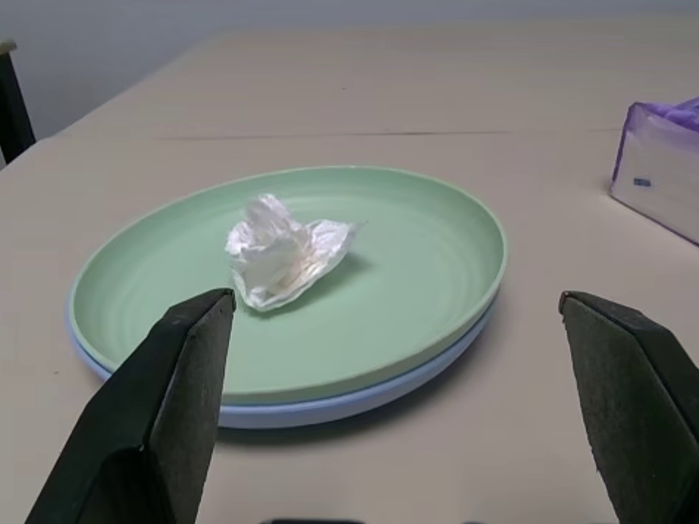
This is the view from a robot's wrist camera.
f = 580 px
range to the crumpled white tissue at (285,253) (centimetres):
25.1
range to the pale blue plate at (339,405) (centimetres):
19.5
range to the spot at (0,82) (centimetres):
109.8
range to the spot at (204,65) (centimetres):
80.0
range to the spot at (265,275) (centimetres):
25.0
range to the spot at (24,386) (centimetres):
23.9
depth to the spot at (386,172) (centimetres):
32.8
